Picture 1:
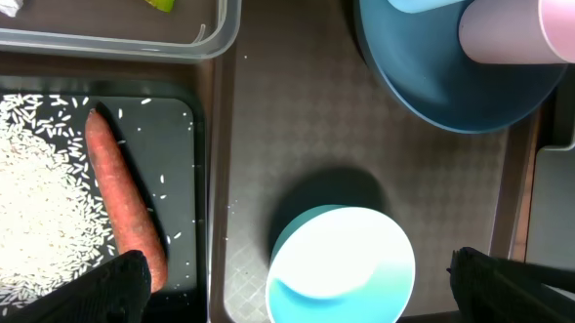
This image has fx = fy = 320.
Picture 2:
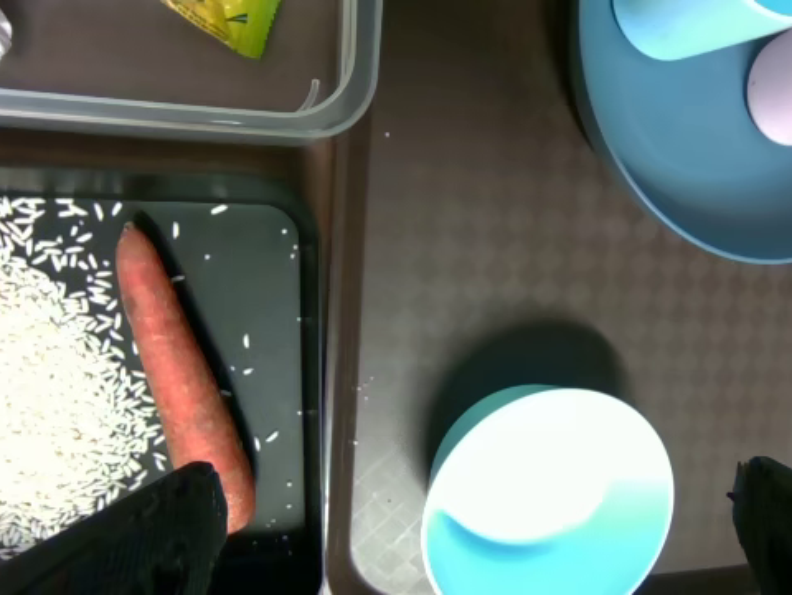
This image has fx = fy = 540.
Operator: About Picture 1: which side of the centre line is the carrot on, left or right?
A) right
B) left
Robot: B
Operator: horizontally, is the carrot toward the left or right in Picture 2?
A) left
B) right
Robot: A
